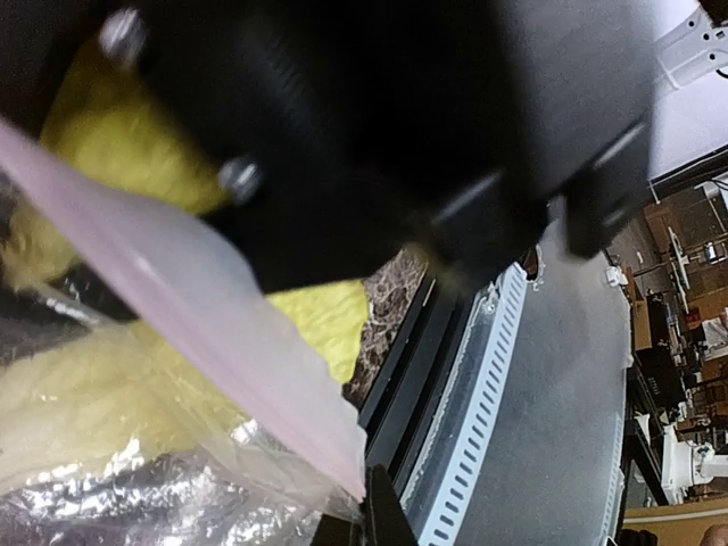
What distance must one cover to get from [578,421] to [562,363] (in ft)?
0.267

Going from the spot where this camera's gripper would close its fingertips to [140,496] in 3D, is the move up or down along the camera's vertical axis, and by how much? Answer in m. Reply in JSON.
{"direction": "down", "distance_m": 0.035}

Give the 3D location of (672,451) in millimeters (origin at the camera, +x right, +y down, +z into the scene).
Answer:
(703, 389, 597)

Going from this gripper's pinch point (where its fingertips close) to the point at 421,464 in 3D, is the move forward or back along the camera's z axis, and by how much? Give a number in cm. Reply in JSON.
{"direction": "forward", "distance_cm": 14.6}

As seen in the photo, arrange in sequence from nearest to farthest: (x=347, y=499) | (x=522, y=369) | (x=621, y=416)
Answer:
(x=347, y=499)
(x=522, y=369)
(x=621, y=416)

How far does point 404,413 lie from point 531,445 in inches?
6.90

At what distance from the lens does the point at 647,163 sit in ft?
0.112

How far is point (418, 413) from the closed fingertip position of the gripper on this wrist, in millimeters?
170

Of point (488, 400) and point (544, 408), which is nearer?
point (488, 400)

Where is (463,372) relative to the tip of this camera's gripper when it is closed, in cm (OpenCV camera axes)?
(8.4, 2.3, 20.1)

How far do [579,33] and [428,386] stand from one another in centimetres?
26.3

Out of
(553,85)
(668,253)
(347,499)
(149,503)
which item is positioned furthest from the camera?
(668,253)

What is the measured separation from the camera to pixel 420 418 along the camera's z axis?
0.828 feet

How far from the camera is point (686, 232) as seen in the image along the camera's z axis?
9.828 feet

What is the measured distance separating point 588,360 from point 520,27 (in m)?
0.565

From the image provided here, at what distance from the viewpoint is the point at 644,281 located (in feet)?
10.715

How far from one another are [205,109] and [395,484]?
0.792ft

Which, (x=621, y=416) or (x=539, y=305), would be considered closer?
(x=539, y=305)

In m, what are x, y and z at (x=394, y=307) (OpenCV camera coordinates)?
(0.028, 0.023, 0.271)

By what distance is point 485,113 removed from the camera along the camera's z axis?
32 millimetres

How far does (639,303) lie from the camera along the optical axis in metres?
2.864

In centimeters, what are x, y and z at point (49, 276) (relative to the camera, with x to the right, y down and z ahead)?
(-5.7, 0.0, 5.8)

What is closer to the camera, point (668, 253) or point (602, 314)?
point (602, 314)

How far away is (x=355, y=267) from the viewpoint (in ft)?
0.188

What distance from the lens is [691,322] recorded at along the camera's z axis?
3.032 m

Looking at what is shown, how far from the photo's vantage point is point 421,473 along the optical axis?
0.236 metres

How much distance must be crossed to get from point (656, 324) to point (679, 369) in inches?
19.71
